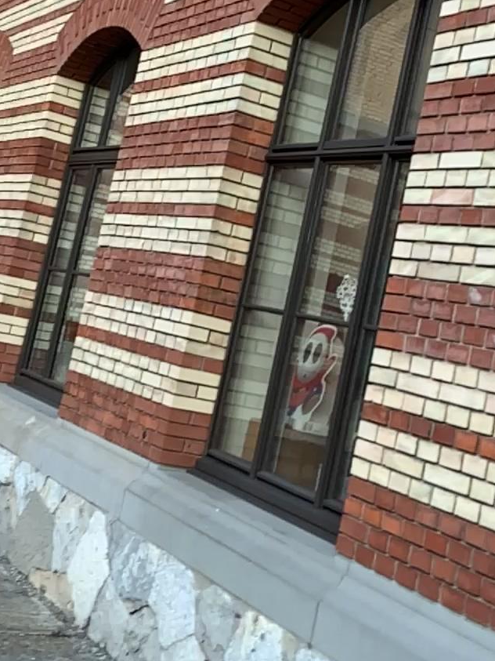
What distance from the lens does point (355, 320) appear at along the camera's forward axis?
498 centimetres

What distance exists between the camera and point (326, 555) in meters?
4.85

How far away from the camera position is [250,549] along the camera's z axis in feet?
16.9

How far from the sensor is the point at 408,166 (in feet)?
15.9

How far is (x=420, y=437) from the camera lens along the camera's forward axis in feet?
14.7
